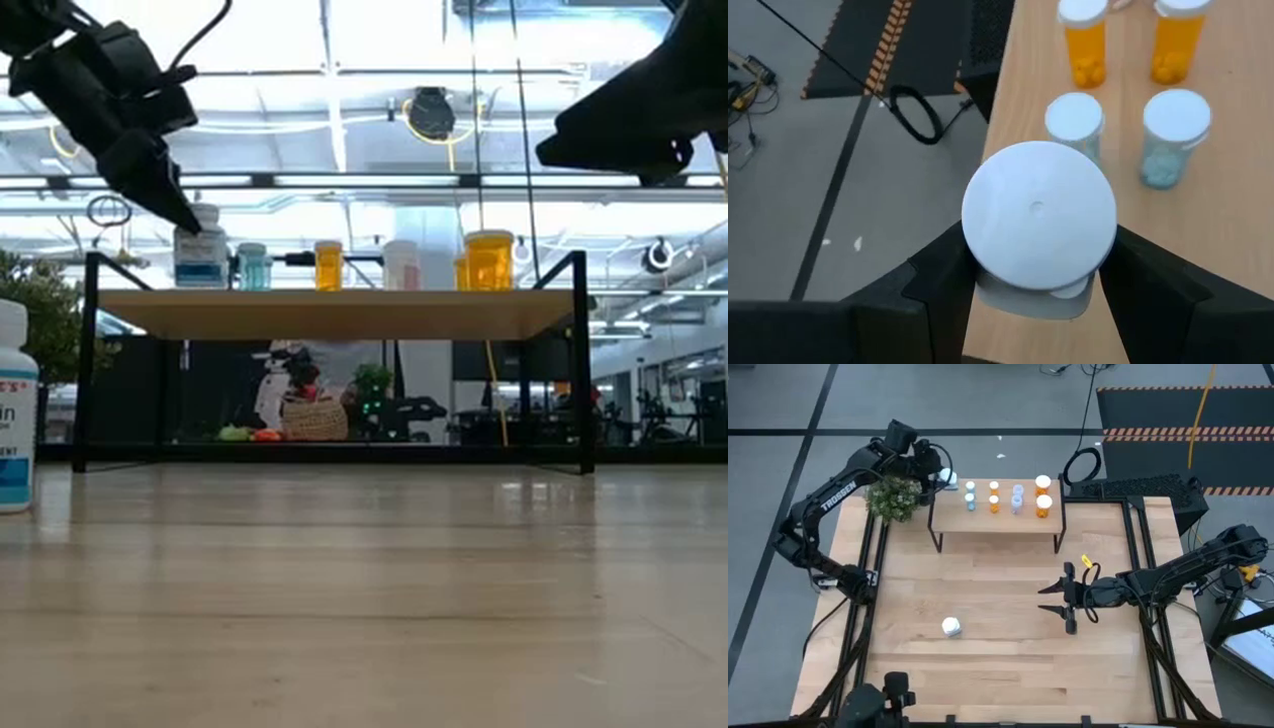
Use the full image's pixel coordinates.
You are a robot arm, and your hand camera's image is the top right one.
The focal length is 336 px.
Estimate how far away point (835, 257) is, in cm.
140.8
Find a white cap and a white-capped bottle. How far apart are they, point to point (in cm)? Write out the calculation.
White cap: pixel (981, 263), depth ≈ 7.9 cm
White-capped bottle: pixel (1038, 215), depth ≈ 8.1 cm
Difference in the image plane ≈ 1.8 cm
Depth difference = 8.1 - 7.9 = 0.2 cm
Distance = √(difference in the image plane² + depth difference²) = √(1.8² + 0.2²) = 1.8 cm
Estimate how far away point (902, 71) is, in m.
1.724
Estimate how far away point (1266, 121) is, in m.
0.185
